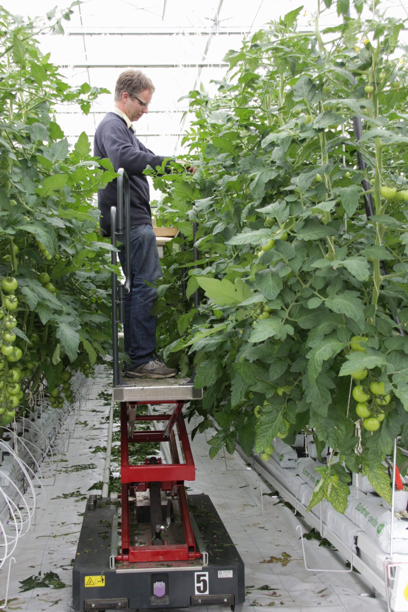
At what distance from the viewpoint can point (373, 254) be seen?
150 cm

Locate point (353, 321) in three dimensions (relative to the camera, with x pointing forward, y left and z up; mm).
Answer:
(1540, -399, -40)

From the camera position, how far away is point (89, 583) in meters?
2.39

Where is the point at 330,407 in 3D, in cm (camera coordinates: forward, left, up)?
(167, -37, -29)

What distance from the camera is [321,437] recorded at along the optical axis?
1554mm

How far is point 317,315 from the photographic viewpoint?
1586 millimetres

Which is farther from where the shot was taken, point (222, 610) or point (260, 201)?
point (222, 610)

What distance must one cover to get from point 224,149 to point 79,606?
1928 millimetres

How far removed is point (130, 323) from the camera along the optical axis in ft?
9.67

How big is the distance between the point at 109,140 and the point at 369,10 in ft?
5.78

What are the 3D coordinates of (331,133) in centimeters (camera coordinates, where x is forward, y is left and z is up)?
(178, -39, 53)

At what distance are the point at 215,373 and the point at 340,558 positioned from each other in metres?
1.67

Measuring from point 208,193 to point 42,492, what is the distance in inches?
110

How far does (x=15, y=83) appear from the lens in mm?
2197

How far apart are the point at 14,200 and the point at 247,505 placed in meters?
2.97

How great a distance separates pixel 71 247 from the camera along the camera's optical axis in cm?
228

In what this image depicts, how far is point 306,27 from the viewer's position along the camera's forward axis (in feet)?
31.8

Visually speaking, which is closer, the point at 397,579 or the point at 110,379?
the point at 397,579

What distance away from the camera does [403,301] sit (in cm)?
174

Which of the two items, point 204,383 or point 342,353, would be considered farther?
point 204,383

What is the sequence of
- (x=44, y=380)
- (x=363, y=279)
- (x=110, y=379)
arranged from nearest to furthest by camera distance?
(x=363, y=279)
(x=44, y=380)
(x=110, y=379)

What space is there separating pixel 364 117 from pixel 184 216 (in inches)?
63.3

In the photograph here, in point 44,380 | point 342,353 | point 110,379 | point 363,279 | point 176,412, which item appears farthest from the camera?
point 110,379
